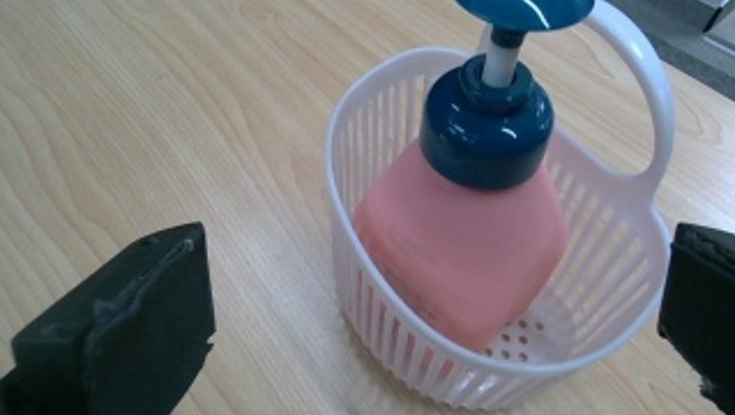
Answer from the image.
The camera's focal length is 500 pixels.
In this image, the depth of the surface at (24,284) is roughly 25.7 cm.
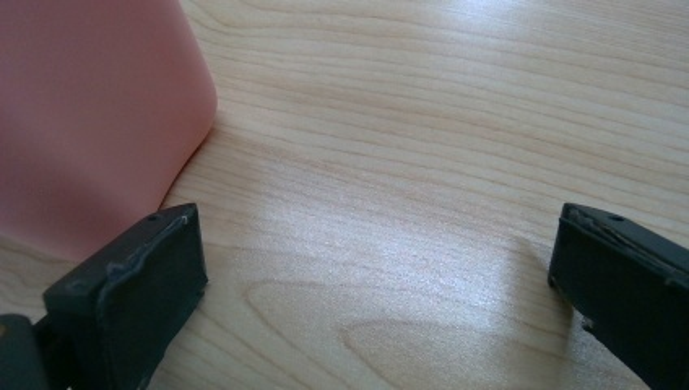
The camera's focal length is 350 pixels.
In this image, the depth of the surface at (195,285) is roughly 8.1 cm.
